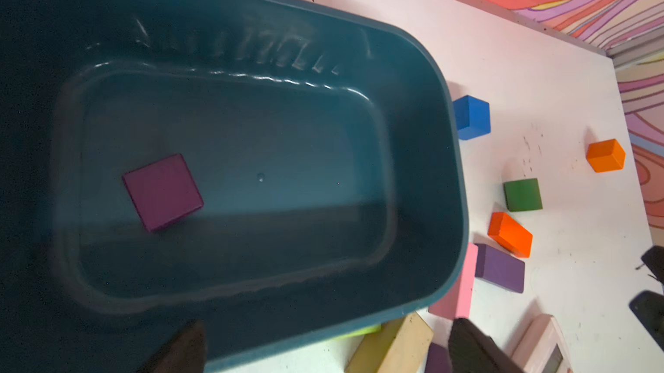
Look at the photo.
Input: If the camera moved only as far as the green block at (523,199) is away, would it still fall short of the purple cube at (161,186)?
[a] no
[b] yes
Output: [a]
Input: Assuming x increases rightward, does the light blue cube at (471,110) have a smaller x-coordinate than the image's centre pixel?
[a] no
[b] yes
Output: [a]
Input: Cutting away the image from the top down, is the purple cube at (161,186) gone before the light blue cube at (471,110)?
[a] no
[b] yes
Output: [a]
Input: For a person standing where the camera is and facing the same way, which hand, right or left, is farther from the purple cube at (161,186)?
[a] right
[b] left
Output: [a]
Input: From the camera's point of view, which way should the gripper move to reach the light blue cube at (471,110), right or left?
[a] left
[b] right
Output: [b]
Input: If a visual-servo error is the green block at (523,199)'s pixel position minus the purple cube at (161,186)'s, does the x part of that error point right or left?
[a] right
[b] left
Output: [a]
